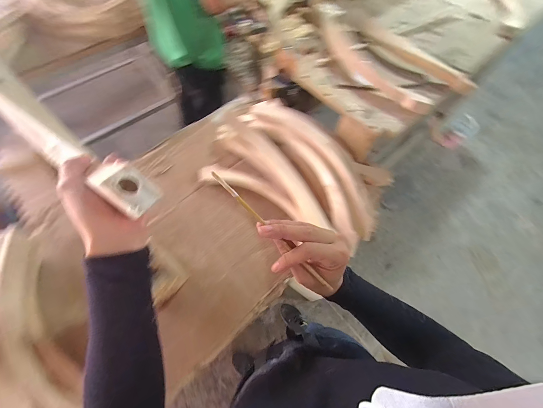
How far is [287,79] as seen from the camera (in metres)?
0.885

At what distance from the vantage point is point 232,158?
79.7 cm

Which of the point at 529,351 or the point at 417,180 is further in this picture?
the point at 417,180

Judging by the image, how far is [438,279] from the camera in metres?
1.435

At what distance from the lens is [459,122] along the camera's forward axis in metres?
1.736

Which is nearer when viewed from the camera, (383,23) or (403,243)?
(383,23)

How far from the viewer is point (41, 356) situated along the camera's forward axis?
20.74 inches

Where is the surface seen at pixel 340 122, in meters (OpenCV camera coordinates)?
(0.219, -0.259, 0.771)

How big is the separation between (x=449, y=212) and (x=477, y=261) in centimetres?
34.4

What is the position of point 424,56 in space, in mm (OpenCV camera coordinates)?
(463, -445, 731)

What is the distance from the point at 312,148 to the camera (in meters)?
0.673

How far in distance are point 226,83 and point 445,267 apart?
62.83 inches

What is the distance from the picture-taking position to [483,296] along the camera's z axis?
1.366 m

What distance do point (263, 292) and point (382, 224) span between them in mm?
1252

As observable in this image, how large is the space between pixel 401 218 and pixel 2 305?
1.761 m

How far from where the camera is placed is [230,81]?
117.5 cm

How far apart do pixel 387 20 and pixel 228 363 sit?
1.855 metres

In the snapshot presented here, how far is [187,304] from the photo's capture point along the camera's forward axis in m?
0.640

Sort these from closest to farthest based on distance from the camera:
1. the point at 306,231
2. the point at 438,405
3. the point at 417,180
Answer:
1. the point at 438,405
2. the point at 306,231
3. the point at 417,180

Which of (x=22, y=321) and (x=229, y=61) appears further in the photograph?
(x=229, y=61)

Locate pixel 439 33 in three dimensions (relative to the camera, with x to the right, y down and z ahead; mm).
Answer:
(614, -623, 880)

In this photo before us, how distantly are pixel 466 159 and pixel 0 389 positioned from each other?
2.461 metres

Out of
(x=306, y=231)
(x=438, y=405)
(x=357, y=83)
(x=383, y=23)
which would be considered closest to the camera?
(x=438, y=405)
